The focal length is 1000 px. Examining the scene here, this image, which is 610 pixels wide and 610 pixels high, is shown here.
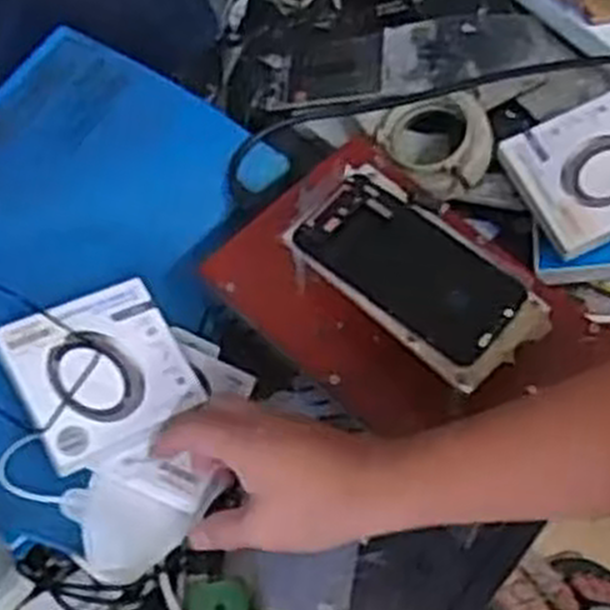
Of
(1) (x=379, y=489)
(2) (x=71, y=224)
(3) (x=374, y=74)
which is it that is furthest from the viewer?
(3) (x=374, y=74)

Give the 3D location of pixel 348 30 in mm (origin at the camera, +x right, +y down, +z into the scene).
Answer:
(36, -229, 833)

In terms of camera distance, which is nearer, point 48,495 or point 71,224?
point 48,495

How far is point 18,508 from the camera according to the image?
647mm

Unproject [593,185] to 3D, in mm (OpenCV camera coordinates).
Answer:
(220, -91, 753)

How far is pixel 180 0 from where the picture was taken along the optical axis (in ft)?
2.376

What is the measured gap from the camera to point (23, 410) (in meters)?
0.654

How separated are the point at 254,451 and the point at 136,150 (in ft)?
0.828

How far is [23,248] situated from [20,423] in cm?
13.7

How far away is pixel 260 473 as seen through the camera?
1.903 feet

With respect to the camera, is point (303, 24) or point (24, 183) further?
point (303, 24)

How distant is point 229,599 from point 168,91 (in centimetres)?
35.0

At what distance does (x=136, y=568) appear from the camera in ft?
2.136

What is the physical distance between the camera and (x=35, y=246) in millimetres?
726

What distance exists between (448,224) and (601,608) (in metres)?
0.893

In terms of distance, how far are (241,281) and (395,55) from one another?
0.811ft

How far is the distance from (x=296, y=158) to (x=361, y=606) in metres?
0.373

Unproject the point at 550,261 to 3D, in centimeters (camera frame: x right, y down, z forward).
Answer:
(18.3, -3.2, 74.0)

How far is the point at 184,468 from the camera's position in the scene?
0.667 meters

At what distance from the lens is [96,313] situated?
0.687 metres

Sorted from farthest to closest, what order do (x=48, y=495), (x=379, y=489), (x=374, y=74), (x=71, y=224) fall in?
(x=374, y=74) → (x=71, y=224) → (x=48, y=495) → (x=379, y=489)

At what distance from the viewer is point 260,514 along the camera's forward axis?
0.574 metres

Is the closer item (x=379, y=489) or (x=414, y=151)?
(x=379, y=489)
